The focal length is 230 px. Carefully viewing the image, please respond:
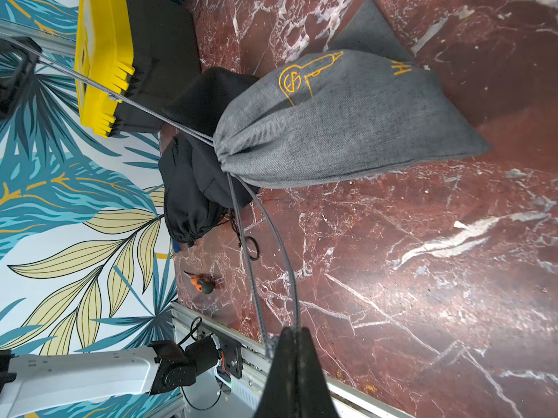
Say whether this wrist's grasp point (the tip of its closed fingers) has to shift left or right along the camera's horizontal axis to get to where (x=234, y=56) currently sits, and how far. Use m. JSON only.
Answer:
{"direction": "left", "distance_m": 0.086}

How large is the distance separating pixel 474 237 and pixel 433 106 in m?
0.117

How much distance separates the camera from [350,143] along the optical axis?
17.9cm

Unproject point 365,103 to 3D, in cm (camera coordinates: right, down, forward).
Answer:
(6.4, -7.3, 16.9)

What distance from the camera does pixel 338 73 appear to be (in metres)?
0.181

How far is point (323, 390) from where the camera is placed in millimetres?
64

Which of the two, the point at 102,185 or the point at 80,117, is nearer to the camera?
the point at 80,117

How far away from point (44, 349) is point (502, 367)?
901 mm

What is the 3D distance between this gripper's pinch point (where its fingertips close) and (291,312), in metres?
0.307

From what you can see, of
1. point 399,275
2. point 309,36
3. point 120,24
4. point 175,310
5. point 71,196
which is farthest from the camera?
point 175,310

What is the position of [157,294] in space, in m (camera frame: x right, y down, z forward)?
(-0.390, 0.259, 0.796)

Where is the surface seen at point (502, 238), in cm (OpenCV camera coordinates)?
(18.6, 2.3, 18.3)

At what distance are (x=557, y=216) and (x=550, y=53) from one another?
11.0cm

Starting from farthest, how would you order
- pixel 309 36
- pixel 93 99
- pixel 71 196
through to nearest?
pixel 71 196
pixel 93 99
pixel 309 36

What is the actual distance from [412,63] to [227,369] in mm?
618

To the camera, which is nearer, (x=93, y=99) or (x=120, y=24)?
(x=120, y=24)

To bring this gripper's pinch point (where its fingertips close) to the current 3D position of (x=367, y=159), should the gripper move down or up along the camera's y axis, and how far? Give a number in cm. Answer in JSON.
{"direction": "up", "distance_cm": 8.7}

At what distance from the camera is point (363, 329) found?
288mm

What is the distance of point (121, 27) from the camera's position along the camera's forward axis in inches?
16.16

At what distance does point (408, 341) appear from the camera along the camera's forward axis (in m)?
0.248

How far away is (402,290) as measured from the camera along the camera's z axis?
0.247 m

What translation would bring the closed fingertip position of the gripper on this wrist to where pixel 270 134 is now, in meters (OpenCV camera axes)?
(-0.013, -0.110, 0.109)

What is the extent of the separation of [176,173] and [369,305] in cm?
39.6

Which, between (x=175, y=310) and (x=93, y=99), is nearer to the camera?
(x=93, y=99)

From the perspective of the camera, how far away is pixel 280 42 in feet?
1.120

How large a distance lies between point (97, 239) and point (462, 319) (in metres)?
0.844

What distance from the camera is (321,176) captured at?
20.7 cm
